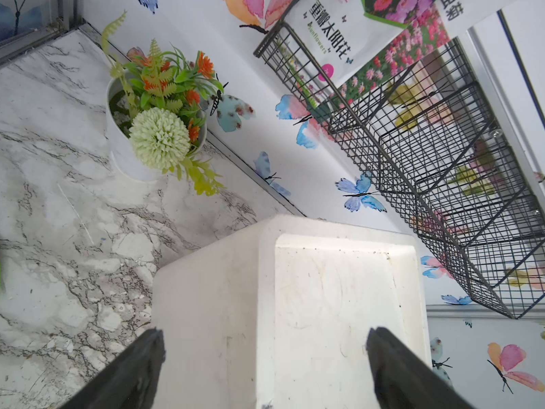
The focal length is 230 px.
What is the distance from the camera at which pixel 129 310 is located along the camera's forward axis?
1.034 feet

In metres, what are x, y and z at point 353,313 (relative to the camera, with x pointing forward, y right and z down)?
(0.256, 0.089, 0.113)

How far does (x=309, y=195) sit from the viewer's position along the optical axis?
1.948ft

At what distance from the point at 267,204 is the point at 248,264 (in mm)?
391

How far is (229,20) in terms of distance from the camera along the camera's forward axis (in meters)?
0.359

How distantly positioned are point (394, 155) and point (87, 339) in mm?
545

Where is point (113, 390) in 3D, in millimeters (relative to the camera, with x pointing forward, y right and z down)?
(62, -46, 50)

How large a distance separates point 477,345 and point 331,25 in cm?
94.6

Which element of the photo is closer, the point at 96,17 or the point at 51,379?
the point at 51,379

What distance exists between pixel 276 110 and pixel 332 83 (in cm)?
25.1

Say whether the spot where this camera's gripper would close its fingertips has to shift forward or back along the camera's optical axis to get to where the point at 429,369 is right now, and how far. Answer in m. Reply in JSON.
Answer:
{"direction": "back", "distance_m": 0.019}

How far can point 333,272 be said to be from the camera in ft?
0.832

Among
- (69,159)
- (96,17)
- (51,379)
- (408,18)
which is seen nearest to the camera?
(408,18)

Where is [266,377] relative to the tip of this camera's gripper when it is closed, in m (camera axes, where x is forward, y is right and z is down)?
(0.041, 0.001, 0.045)

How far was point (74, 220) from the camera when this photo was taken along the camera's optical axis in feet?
0.999

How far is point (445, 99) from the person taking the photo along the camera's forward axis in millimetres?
339

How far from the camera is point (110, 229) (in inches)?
12.94

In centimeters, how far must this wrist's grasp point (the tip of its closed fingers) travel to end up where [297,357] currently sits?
12.9

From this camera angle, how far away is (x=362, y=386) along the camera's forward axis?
236 millimetres

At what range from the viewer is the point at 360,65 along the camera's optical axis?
0.760 ft

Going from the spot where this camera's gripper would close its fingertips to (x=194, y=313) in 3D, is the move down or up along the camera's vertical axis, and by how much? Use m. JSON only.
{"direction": "down", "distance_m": 0.046}

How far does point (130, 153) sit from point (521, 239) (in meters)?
0.699

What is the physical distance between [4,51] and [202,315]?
1.564ft

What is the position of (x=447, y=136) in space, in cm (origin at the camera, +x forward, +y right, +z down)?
(38.0, 27.7, -10.1)

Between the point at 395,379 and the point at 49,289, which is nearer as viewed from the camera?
the point at 395,379

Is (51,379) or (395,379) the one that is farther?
(51,379)

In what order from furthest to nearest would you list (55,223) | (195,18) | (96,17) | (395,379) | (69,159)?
(96,17) → (195,18) → (69,159) → (55,223) → (395,379)
